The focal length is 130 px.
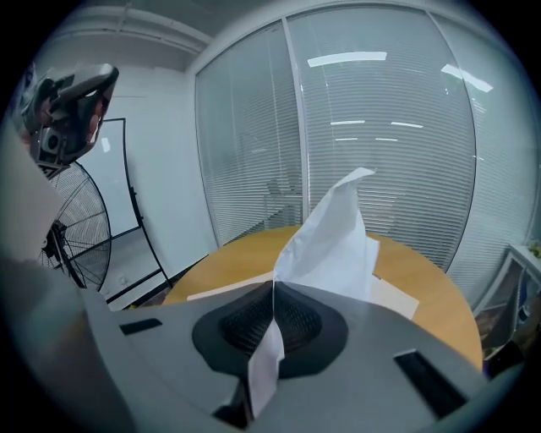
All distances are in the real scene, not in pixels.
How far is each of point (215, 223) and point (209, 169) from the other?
61.8 centimetres

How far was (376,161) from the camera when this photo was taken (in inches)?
22.78

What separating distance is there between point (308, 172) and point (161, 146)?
4.946 ft

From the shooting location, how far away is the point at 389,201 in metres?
0.606

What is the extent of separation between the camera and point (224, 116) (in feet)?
3.108

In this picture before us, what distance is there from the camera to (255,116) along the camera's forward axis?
0.821 metres

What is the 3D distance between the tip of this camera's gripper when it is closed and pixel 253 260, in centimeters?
38.6

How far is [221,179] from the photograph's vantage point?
3.926 ft

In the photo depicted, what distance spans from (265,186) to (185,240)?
1164 mm

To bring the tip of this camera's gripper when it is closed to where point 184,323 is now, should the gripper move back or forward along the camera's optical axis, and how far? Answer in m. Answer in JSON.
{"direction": "back", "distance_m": 0.060}

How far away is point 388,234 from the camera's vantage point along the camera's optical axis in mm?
621

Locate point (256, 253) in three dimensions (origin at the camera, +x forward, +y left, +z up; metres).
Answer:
(0.514, 0.064, -0.151)

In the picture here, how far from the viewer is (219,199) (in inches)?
51.34

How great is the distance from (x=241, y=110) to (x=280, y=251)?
1114 mm

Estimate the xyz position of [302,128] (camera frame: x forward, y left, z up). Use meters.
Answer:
(0.711, -0.192, 0.562)

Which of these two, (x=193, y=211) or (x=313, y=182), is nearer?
(x=313, y=182)

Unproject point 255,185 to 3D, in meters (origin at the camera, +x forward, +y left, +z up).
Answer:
(1.020, 0.134, 0.254)

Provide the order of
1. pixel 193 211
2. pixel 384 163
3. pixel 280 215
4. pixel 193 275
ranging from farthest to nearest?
pixel 193 211 → pixel 280 215 → pixel 384 163 → pixel 193 275

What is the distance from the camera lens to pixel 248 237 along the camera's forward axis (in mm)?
653

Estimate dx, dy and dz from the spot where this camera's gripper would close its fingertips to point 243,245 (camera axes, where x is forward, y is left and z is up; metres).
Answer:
(0.472, 0.125, -0.082)

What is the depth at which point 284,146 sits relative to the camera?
807 mm

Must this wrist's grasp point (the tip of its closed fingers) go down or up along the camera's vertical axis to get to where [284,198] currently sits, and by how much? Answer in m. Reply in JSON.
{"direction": "up", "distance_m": 0.187}

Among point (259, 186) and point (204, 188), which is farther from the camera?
point (204, 188)

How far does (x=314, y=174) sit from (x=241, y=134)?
684 mm

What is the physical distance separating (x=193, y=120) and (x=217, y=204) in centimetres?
109.8

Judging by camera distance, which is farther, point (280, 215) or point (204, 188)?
point (204, 188)

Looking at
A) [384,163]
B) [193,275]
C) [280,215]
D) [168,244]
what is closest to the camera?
[193,275]
